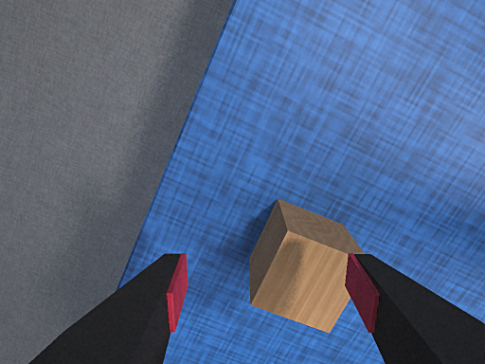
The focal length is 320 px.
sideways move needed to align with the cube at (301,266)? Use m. right 0.024 m
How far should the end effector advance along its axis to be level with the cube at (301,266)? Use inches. 1.8 in
